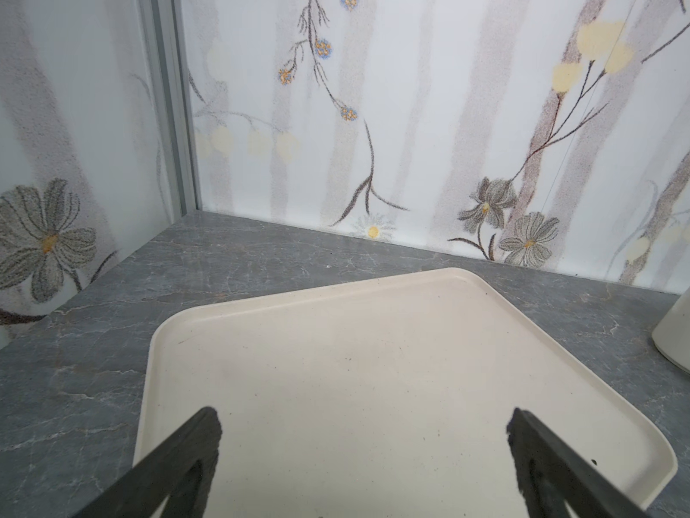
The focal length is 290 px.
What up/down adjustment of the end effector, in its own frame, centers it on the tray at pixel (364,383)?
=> down: 11.6 cm
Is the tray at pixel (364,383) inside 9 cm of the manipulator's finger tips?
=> no
